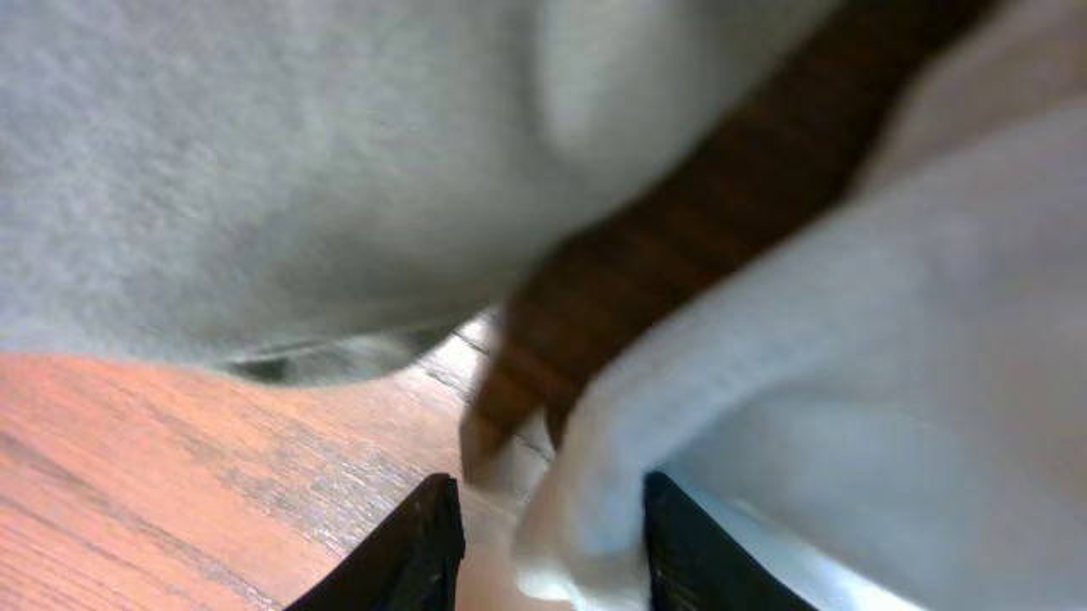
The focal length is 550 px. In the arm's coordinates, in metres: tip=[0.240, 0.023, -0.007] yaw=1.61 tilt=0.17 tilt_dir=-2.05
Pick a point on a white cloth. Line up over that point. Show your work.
White cloth: at (851, 399)
Spot straight below the gripper: (547, 478)
Gap right in the image ≈ 0.046 m
Gap up in the image ≈ 0.023 m
Image right, in the arm's axes = (cos(yaw), sin(yaw)) = (cos(1.61), sin(1.61)) = (-0.039, 0.999)
Image up, in the arm's axes = (-sin(yaw), cos(yaw)) = (-0.999, -0.039)
Move = gap right × image right + gap up × image up = 0.046 × (-0.039, 0.999) + 0.023 × (-0.999, -0.039) = (-0.025, 0.045) m
New position = tip + move = (0.240, 0.023) + (-0.025, 0.045) = (0.215, 0.068) m
Length of the move = √((-0.025)² + 0.045²) = 0.051 m
Lined up already (within 0.02 m)? 0.051 ≥ 0.02, so no
